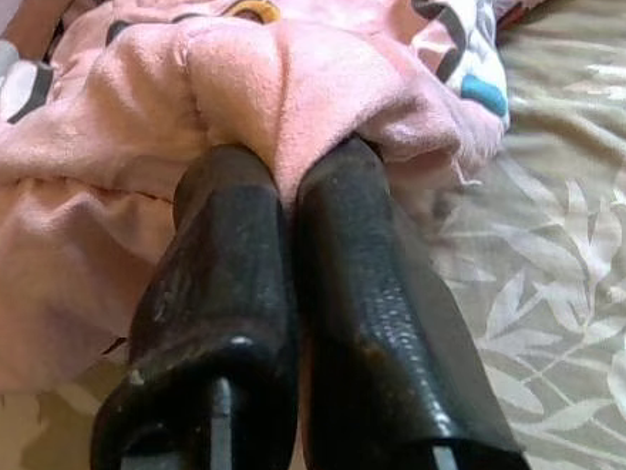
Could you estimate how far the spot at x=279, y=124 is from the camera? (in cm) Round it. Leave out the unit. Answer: 8
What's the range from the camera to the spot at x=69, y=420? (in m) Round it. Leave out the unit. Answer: 0.32
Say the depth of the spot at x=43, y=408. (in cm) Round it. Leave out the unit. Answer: 32
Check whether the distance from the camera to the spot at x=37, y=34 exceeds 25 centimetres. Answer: yes
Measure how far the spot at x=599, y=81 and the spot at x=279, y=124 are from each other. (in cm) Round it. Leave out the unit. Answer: 35
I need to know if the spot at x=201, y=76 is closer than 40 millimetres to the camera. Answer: no
